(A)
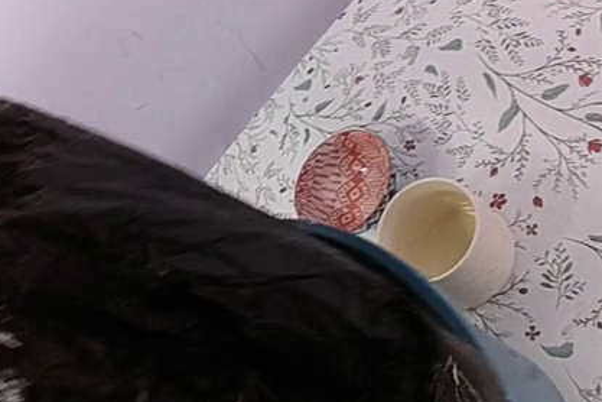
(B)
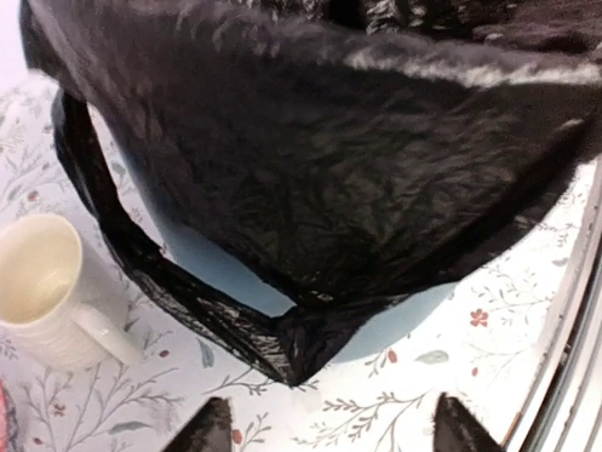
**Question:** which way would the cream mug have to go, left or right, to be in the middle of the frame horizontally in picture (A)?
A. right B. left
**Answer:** B.

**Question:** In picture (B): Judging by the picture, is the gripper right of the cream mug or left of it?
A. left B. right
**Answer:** B.

